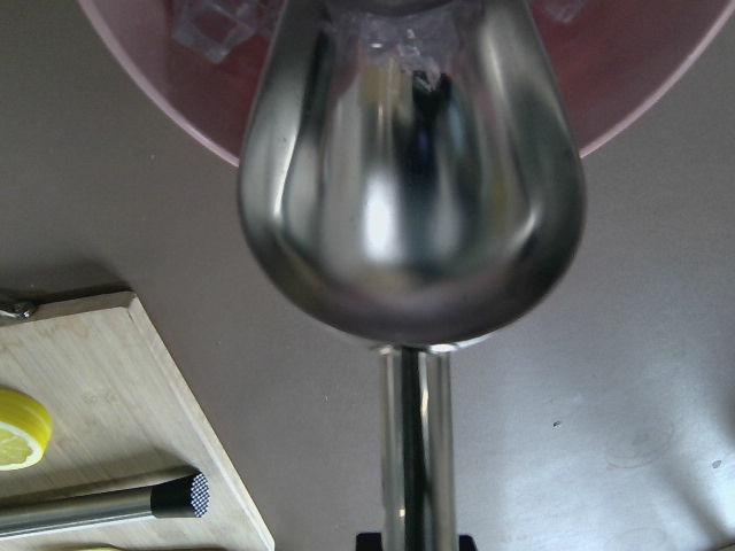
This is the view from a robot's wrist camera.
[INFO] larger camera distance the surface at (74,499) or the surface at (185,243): the surface at (74,499)
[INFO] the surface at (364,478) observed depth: 46.7 cm
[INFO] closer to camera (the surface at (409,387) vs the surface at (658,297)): the surface at (409,387)
